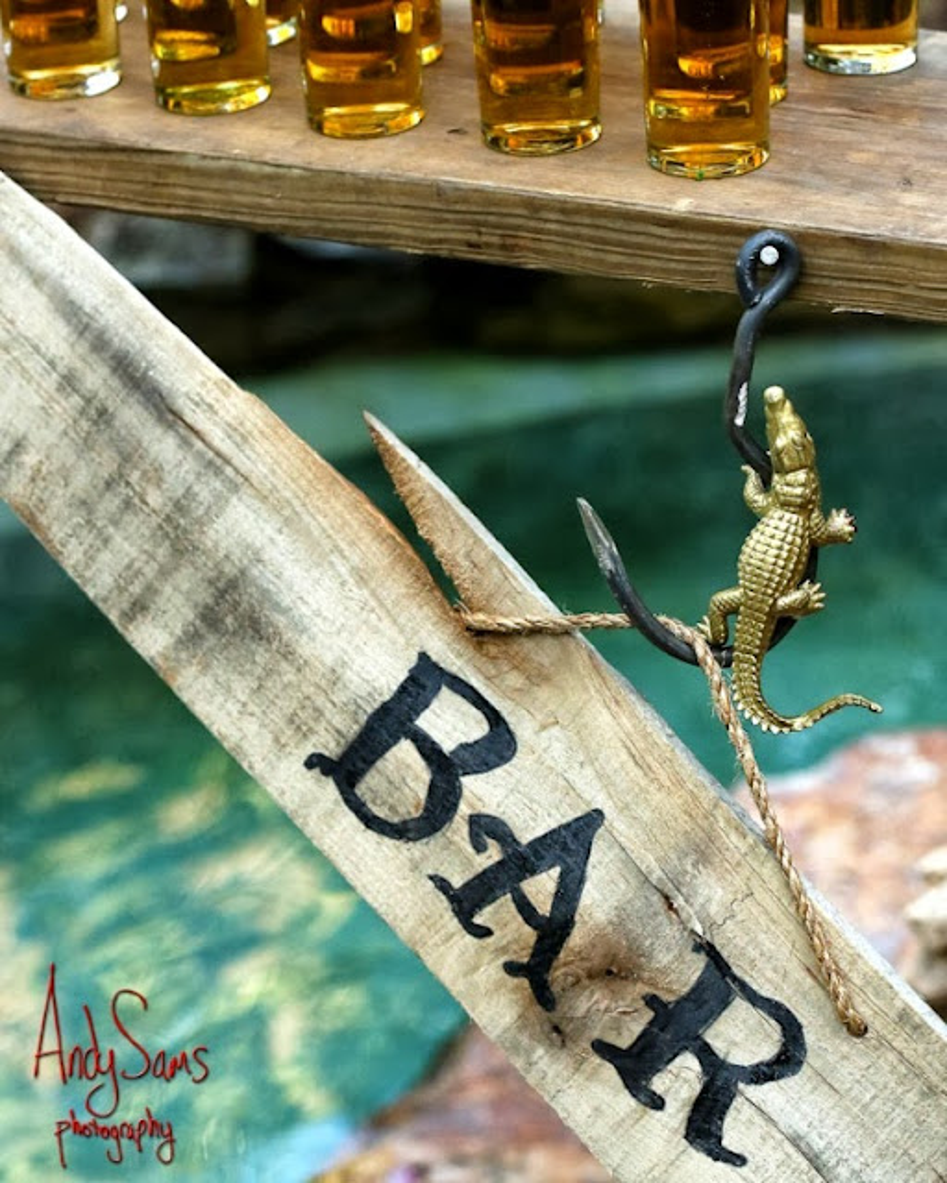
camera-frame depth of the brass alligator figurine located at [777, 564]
approx. 89.4 cm

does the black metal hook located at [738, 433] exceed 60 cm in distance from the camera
yes

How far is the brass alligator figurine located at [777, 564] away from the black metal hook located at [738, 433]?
approx. 4.2 cm

